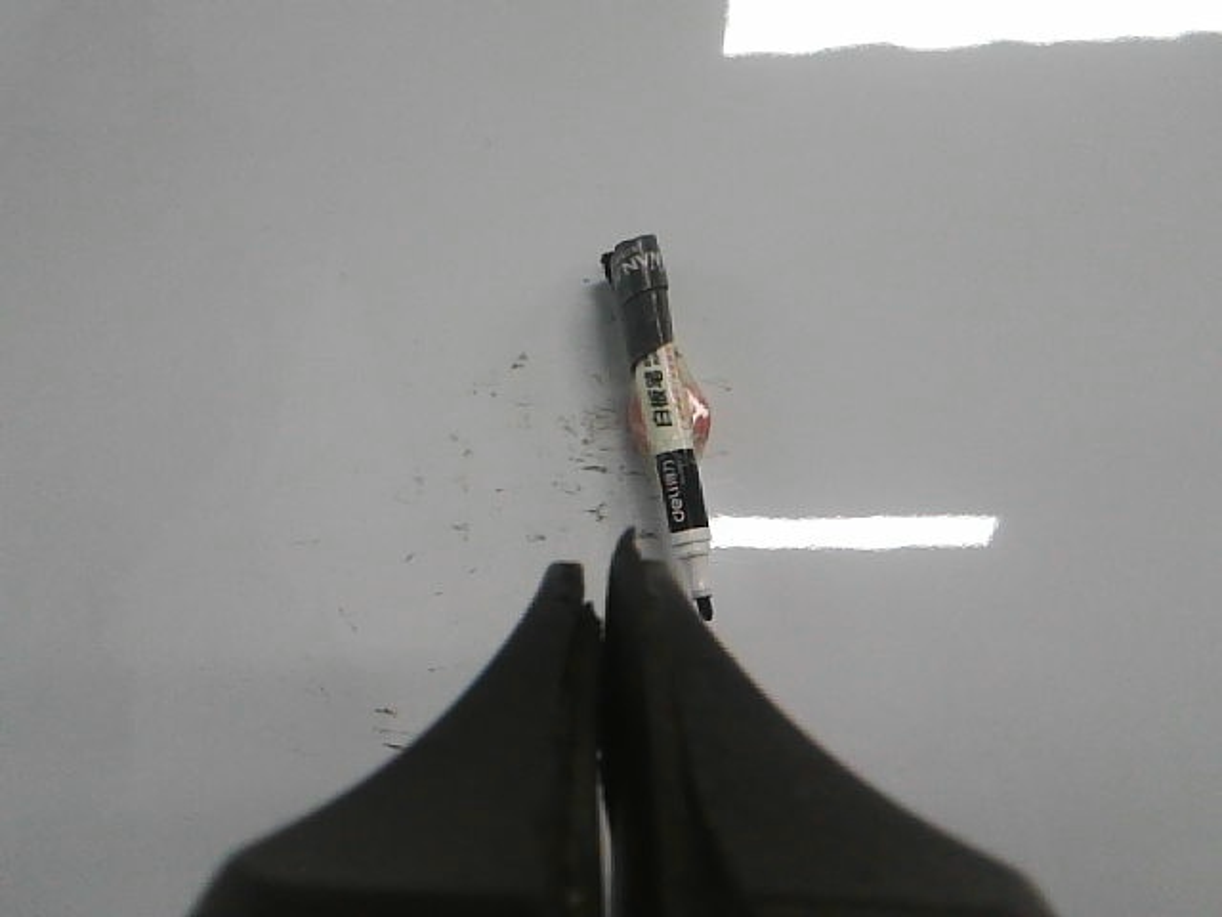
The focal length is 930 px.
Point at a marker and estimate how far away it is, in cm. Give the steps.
Location: (634, 268)
Endpoints: (627, 241), (707, 569)
Span in the image = √((707 − 627)² + (569 − 241)²) = 338 px
Physical span ≈ 11.9 cm
Distance = focal length × physical span ÷ span in the image = 930 × 11.9 ÷ 338 = 32.7 cm
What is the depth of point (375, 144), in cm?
37.0
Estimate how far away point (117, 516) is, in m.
0.343
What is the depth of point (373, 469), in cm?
34.8
